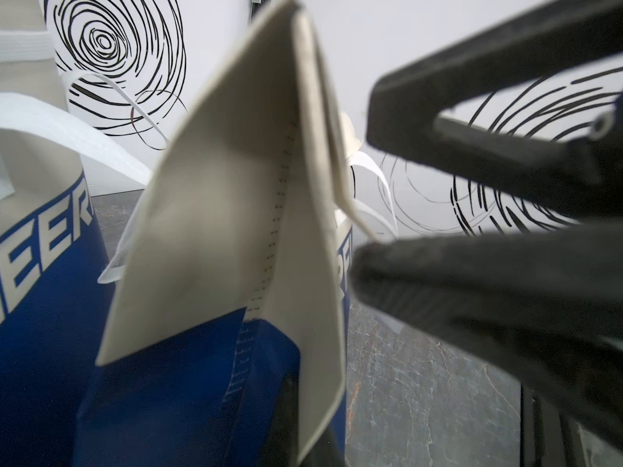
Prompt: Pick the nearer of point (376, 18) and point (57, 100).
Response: point (57, 100)

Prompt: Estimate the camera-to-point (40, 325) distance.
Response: 126 millimetres

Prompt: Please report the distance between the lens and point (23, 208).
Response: 112 millimetres

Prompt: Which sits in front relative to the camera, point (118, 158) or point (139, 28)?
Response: point (118, 158)

